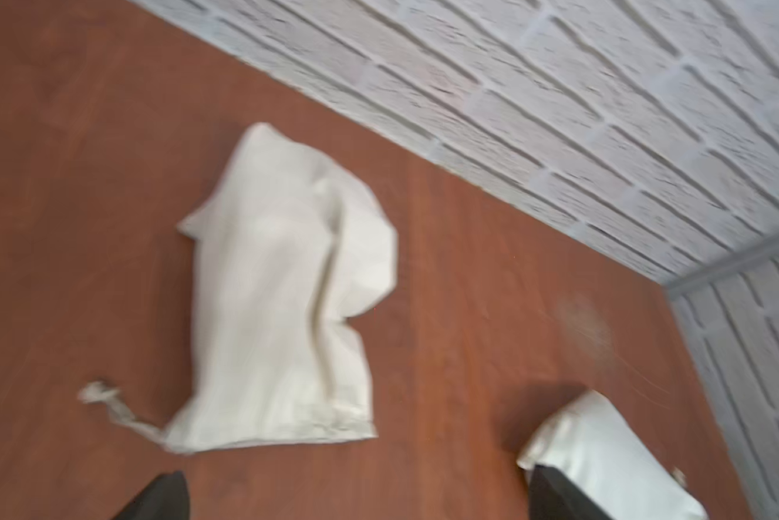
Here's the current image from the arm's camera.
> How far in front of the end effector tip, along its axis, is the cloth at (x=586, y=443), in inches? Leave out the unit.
7.5
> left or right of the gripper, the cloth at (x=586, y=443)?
right
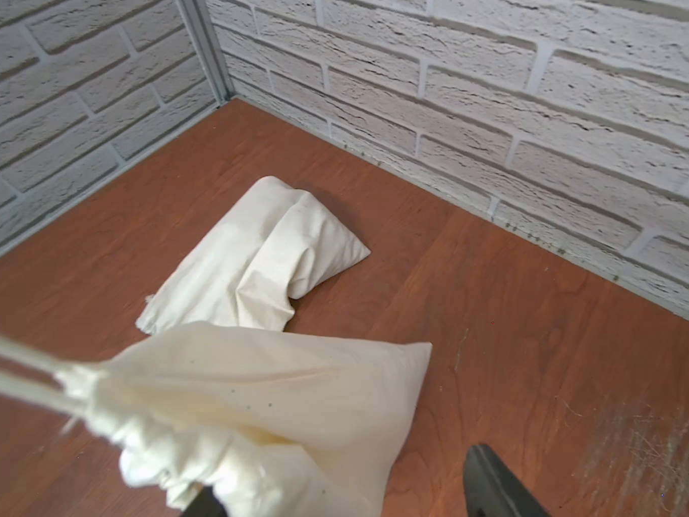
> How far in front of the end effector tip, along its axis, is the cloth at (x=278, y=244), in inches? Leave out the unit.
11.8
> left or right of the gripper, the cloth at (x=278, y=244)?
left
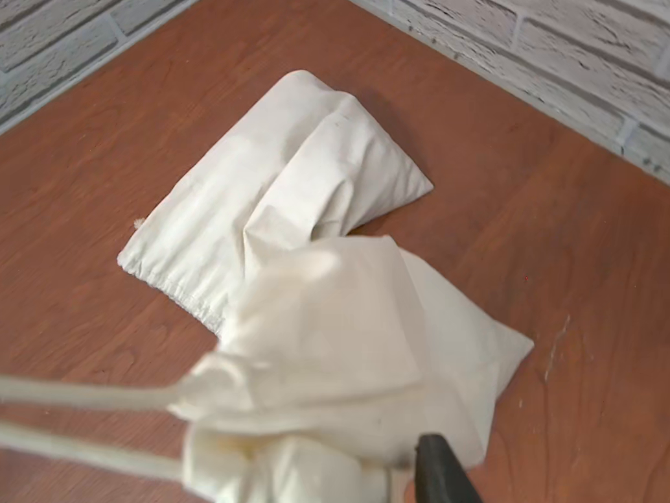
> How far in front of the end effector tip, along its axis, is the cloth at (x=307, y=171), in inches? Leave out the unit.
10.7
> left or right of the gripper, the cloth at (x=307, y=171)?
left
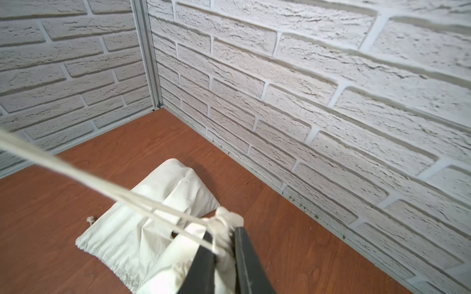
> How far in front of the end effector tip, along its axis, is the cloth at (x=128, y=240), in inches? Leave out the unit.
5.7
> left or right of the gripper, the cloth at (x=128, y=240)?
left
